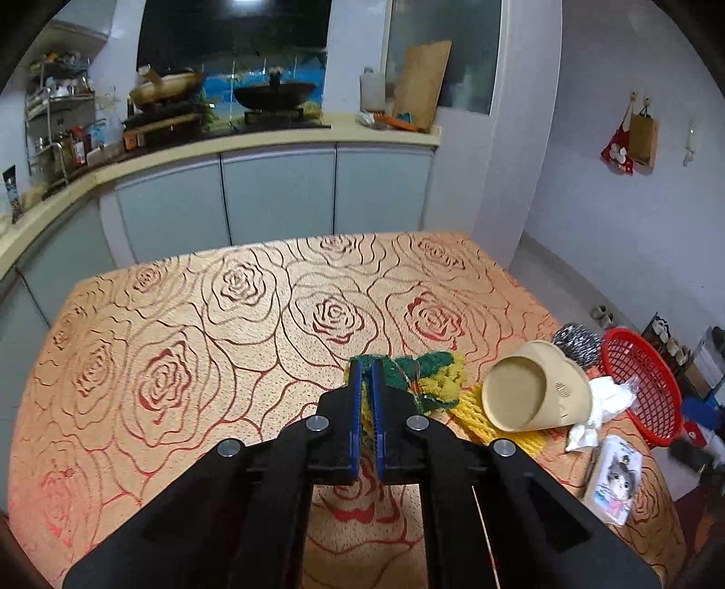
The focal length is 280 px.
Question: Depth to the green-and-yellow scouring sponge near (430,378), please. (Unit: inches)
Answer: ~5.2 inches

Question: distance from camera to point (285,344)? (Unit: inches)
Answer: ~9.1 inches

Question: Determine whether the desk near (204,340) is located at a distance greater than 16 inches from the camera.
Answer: No

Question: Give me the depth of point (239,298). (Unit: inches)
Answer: ~10.7 inches

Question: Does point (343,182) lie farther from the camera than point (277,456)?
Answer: Yes

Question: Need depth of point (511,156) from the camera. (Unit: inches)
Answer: ~28.6 inches

